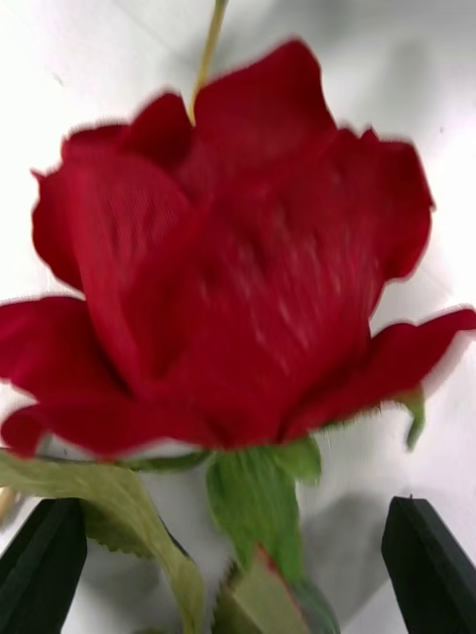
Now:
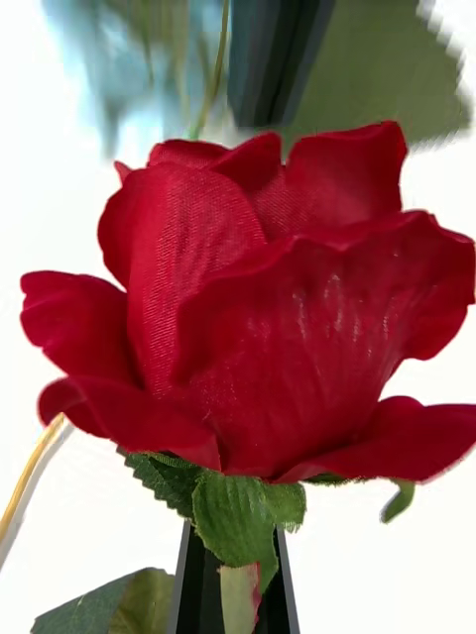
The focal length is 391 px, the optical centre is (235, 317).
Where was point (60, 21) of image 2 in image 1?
out of view
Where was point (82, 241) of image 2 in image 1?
[125, 37]
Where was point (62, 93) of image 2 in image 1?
out of view
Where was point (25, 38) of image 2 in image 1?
out of view
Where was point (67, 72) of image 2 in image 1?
out of view
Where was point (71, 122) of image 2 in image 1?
out of view
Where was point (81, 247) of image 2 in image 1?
[125, 45]
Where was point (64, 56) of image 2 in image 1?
out of view
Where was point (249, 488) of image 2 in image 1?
moved
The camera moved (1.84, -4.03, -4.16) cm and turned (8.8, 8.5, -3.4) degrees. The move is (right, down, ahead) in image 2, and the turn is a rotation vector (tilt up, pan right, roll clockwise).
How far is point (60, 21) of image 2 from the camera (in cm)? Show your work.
In image 1: out of view, so can't triangulate
Estimated depth ≈ 20.3 cm
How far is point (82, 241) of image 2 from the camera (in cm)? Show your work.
In image 1: (125, 37)
Lens distortion: too large to triangulate
Estimated depth ≈ 17.3 cm
